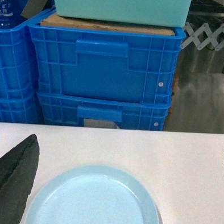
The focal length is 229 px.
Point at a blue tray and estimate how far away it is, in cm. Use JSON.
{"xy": [92, 198], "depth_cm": 35.9}
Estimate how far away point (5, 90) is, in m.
0.484
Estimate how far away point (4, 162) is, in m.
0.079
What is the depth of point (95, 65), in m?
0.482
